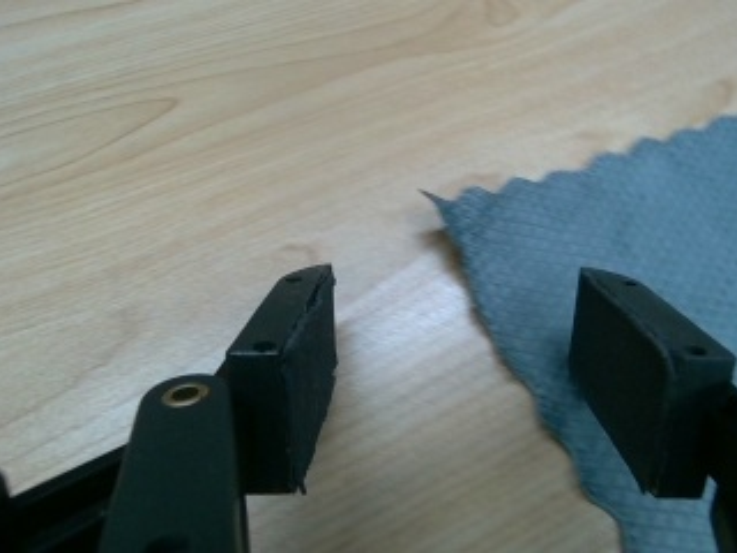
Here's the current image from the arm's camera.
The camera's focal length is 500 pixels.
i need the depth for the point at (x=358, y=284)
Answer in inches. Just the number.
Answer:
5
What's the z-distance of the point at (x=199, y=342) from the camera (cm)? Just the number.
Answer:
11
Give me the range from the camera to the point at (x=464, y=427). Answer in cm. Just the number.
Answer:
10
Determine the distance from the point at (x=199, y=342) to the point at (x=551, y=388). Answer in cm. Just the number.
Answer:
8
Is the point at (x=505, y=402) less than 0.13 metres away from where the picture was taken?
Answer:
yes
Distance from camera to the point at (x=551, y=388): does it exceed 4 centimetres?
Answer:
yes
